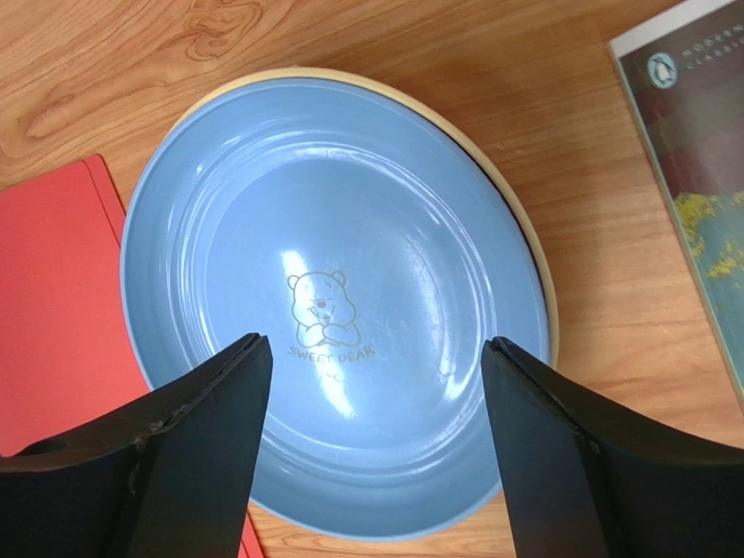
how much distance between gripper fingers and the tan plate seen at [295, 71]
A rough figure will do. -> 0.10 metres.
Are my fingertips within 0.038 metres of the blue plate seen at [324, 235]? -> No.
